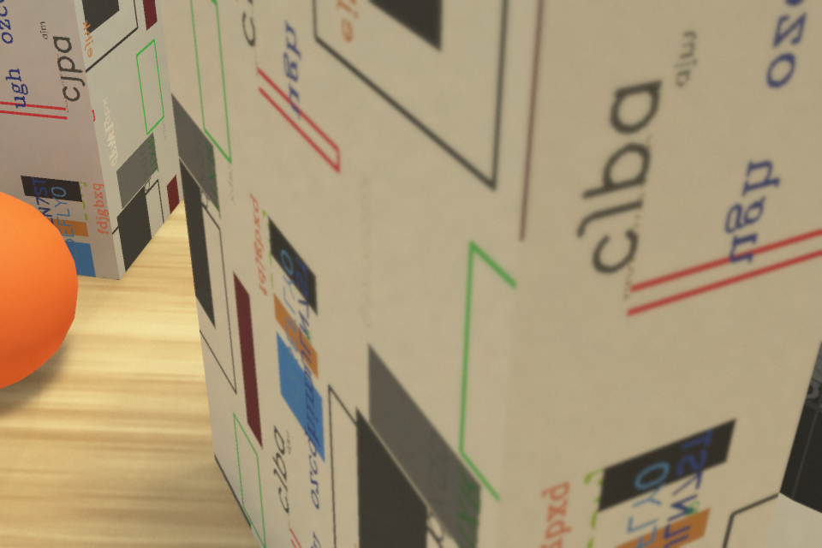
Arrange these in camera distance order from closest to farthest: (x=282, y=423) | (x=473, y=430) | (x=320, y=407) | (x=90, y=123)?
(x=473, y=430) < (x=320, y=407) < (x=282, y=423) < (x=90, y=123)

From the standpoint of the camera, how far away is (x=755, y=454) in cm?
17.7

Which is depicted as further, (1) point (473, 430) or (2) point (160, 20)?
(2) point (160, 20)

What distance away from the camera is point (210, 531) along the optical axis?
1.045 ft

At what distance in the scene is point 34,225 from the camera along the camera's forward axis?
1.167 ft

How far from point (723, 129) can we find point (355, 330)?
0.079 metres

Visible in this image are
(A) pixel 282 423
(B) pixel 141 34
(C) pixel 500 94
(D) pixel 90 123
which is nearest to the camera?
(C) pixel 500 94

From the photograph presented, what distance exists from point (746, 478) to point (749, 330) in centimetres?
3.4

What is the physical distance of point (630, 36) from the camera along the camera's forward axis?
12.0 centimetres

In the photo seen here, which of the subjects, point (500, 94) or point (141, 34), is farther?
point (141, 34)

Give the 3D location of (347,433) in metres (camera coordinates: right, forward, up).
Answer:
(-0.013, 0.208, -0.031)

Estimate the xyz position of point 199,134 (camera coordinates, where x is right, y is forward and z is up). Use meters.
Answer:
(-0.052, 0.258, 0.034)

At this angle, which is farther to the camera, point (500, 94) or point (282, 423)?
point (282, 423)

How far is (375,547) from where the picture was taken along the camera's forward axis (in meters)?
0.210

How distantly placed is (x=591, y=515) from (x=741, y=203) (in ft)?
0.176

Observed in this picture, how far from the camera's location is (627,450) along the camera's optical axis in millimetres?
160

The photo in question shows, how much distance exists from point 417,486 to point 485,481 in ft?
0.094

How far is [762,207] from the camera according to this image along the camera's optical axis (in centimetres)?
14.6

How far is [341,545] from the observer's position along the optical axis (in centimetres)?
23.2

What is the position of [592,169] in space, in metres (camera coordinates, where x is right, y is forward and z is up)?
(0.022, 0.127, 0.013)

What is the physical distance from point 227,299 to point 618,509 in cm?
13.7

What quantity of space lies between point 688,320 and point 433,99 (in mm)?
48

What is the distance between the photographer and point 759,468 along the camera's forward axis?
18.0cm
